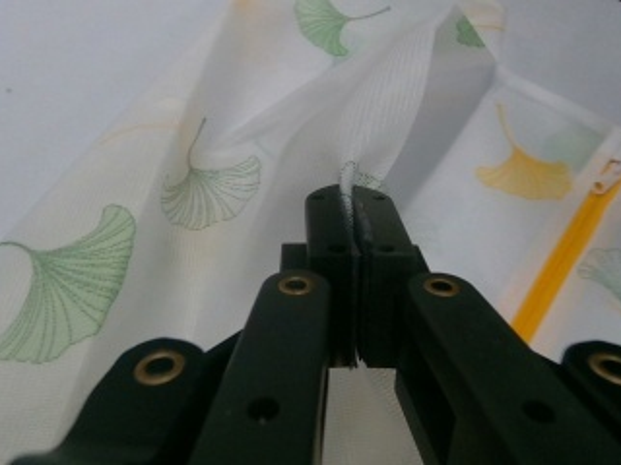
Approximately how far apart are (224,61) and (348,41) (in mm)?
77

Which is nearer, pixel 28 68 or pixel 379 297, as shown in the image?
pixel 379 297

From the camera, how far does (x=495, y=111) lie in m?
0.237

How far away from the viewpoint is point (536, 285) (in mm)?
184

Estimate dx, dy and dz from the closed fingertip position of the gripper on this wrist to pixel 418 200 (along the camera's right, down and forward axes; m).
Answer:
(0.040, -0.017, 0.090)

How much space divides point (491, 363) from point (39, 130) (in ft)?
0.755

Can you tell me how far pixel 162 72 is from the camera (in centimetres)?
23.6

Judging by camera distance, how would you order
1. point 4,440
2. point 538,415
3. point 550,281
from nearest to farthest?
point 538,415 → point 4,440 → point 550,281

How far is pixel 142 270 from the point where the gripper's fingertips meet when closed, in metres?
0.106

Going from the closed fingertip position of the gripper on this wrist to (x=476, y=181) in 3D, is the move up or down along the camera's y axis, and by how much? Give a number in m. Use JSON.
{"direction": "up", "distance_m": 0.028}

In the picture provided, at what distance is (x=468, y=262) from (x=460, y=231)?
0.016m

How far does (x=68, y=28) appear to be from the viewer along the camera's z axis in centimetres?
25.0

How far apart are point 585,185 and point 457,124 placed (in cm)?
7.3

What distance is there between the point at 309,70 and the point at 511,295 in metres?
0.162

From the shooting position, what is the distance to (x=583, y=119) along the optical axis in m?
0.242

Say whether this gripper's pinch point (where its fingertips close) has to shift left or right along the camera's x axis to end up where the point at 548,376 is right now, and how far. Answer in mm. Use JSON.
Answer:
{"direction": "right", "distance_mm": 21}

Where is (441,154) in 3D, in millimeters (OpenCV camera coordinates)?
(68, -41, 217)

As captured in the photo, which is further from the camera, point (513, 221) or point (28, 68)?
point (28, 68)

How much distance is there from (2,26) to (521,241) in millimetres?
309

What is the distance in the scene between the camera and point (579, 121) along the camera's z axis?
241mm

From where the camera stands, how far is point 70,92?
22.4cm

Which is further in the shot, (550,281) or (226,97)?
(226,97)

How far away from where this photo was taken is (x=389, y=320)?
0.288 ft

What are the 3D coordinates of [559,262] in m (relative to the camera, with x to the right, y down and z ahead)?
(0.115, 0.014, 0.191)

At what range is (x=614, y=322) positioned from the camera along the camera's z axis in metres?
0.179

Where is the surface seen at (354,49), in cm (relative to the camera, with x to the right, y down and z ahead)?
(2.7, -11.1, 25.5)

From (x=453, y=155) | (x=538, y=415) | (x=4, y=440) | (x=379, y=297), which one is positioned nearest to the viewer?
(x=538, y=415)
